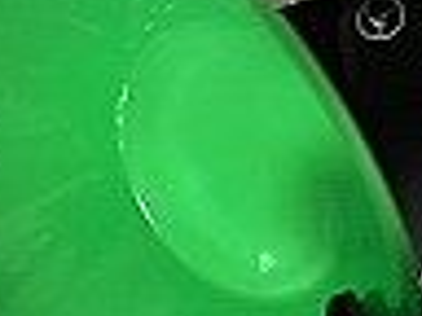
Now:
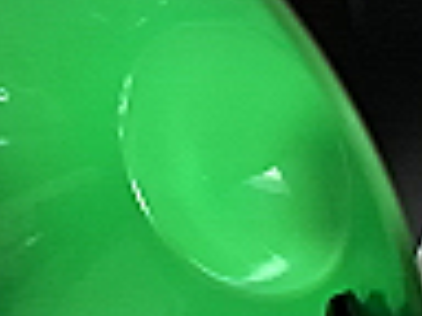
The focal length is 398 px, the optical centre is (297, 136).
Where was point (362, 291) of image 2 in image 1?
on the gripper
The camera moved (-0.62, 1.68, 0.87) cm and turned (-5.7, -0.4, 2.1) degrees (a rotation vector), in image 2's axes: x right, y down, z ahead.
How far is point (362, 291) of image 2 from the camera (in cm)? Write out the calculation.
Match in image 1: it moves with the camera, so can't triangulate
Depth by eye ≈ 12.3 cm
